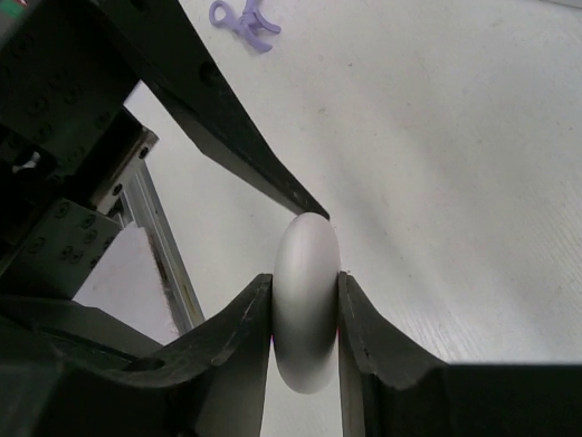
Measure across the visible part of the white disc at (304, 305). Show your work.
True span ≈ 5.8 cm
Opposite edges: (301, 392), (309, 212)
Span in pixels = √((309 − 301)² + (392 − 212)²) = 180 px
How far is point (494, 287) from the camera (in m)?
0.302
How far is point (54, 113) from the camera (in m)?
0.132
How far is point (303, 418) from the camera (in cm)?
36.1
